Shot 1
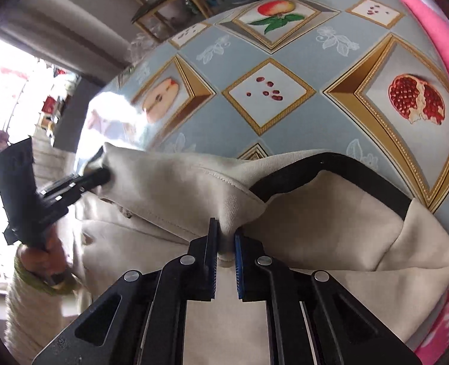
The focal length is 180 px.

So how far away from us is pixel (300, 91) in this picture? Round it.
0.14 metres or so.
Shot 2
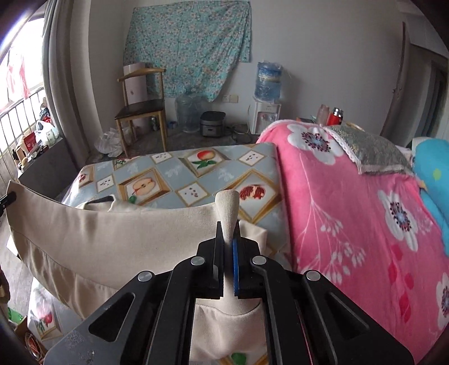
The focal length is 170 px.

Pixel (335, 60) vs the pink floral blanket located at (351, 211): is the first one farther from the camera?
Yes
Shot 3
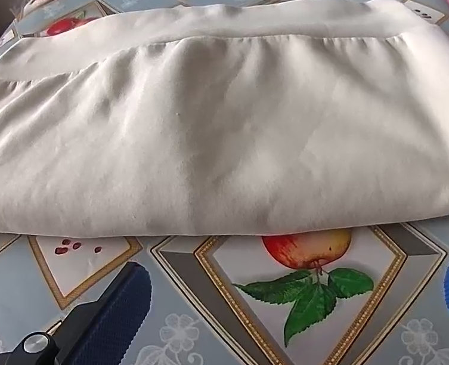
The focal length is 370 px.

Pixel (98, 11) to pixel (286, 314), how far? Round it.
About 0.43 metres, straight-line.
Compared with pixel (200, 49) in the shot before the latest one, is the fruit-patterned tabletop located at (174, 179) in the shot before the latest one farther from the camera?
No
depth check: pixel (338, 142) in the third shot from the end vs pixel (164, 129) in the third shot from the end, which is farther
Pixel (164, 129) in the third shot from the end lies farther out.
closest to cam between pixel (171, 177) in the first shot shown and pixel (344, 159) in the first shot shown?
pixel (344, 159) in the first shot shown
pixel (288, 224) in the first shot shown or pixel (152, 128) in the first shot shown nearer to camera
The nearer one is pixel (288, 224) in the first shot shown.
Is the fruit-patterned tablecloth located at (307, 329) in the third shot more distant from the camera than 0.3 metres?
No
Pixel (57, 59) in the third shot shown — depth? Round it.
0.31 metres.
